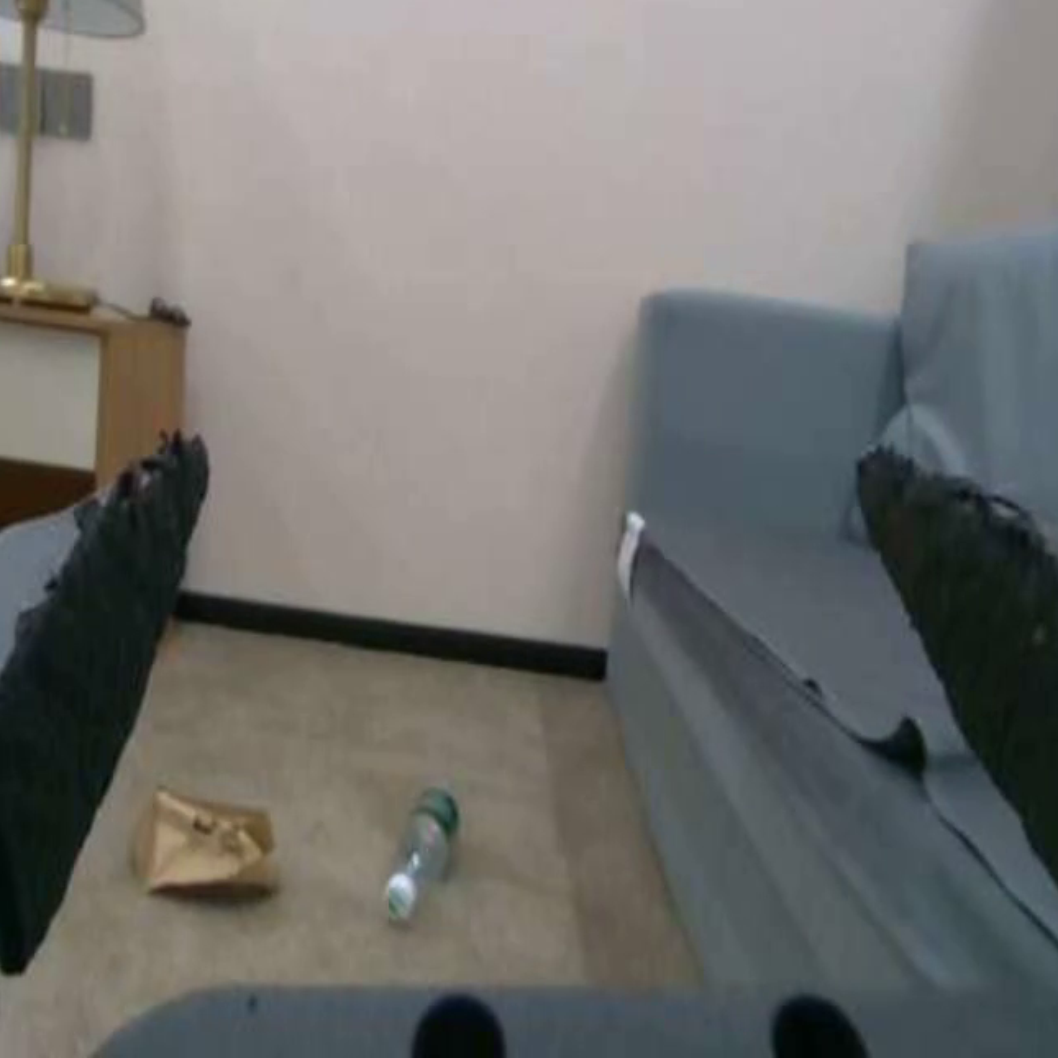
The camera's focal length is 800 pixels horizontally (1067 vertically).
the brown paper bag long side: 157 mm.
true distance the brown paper bag at (197,847) to the small bottle at (432,825): 259 mm.
